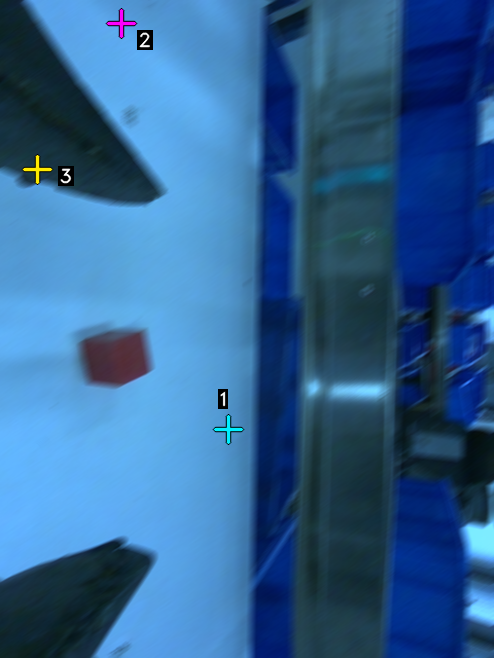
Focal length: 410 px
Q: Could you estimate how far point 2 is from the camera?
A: Roughly 34.1 cm
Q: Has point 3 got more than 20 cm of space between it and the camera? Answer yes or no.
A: No
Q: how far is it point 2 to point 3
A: Roughly 34.9 cm
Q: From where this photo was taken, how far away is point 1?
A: Roughly 50.0 cm
